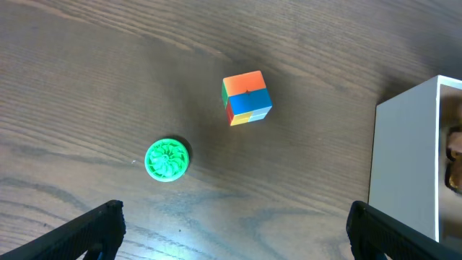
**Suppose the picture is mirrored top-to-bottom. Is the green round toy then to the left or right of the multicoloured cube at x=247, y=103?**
Left

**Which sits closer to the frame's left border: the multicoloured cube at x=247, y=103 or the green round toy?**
The green round toy

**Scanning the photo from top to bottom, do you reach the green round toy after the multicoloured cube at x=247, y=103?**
Yes

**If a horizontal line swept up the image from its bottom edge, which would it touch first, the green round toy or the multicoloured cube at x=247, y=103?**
The green round toy

